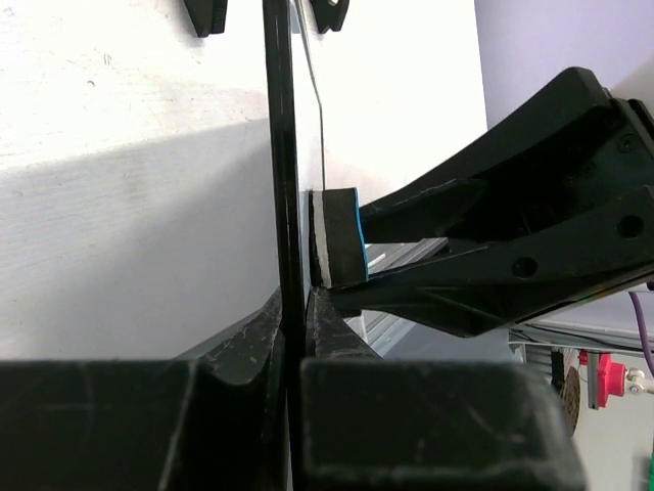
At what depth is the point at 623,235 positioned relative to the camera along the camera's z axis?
12.6 centimetres

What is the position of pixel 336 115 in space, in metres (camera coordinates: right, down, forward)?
(0.018, -0.139, 0.414)

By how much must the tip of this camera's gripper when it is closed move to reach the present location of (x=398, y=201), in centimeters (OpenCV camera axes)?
(3.9, -3.8, 2.5)

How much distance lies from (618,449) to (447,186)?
271.0 cm

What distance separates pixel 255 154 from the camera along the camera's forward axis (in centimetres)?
33.7

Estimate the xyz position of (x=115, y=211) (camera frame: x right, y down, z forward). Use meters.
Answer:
(-0.130, -0.024, 0.255)

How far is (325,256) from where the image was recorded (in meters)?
0.15

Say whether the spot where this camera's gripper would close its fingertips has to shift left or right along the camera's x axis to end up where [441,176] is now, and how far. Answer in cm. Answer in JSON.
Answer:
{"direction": "right", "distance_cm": 5.7}

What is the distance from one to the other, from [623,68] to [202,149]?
0.68 meters

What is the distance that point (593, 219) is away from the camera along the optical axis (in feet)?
0.43

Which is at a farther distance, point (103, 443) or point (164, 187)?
point (164, 187)

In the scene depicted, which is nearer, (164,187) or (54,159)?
(54,159)

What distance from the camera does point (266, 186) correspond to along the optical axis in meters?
0.35

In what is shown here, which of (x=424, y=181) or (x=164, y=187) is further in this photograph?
(x=164, y=187)

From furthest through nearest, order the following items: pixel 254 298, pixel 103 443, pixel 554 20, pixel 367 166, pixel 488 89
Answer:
pixel 488 89 → pixel 554 20 → pixel 367 166 → pixel 254 298 → pixel 103 443

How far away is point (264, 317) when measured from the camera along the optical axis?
0.355ft

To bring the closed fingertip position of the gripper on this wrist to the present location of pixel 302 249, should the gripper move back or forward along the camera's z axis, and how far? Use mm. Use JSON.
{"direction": "back", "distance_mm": 47}

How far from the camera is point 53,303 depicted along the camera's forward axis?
0.23 meters

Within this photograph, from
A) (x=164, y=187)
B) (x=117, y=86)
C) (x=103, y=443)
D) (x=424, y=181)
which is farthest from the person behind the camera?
(x=164, y=187)

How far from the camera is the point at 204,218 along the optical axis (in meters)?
0.30

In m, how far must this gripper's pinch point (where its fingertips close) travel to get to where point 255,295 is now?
0.20

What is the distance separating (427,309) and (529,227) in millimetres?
57

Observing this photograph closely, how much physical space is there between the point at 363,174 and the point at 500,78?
45.3 centimetres

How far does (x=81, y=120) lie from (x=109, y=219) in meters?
0.06

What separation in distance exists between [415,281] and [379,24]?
41.5 centimetres

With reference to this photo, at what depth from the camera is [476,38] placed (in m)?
0.68

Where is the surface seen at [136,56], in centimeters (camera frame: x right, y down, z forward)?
(-12.0, -12.7, 26.1)
